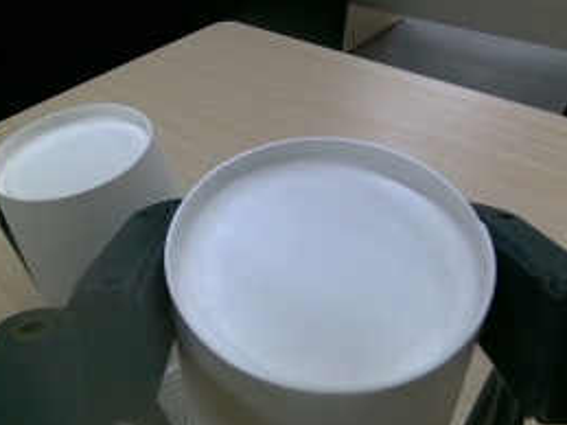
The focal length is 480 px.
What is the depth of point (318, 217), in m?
0.089
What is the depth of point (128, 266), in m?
0.076
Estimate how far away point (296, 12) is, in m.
1.242
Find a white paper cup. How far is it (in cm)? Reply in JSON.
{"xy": [79, 169], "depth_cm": 14.8}
